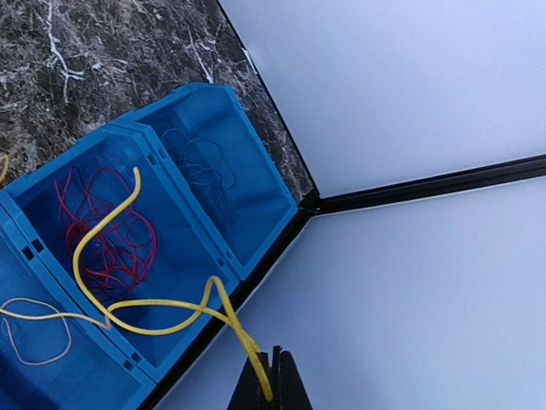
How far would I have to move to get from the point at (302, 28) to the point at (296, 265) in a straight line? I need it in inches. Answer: My estimate is 18.5 in.
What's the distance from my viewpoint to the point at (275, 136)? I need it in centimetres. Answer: 62.7 cm, roughly.
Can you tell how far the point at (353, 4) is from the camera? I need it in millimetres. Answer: Around 471 mm.
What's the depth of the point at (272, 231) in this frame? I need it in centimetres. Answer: I'd say 40.8 cm.
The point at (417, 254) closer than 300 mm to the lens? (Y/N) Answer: N
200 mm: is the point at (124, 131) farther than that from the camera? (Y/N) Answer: Y
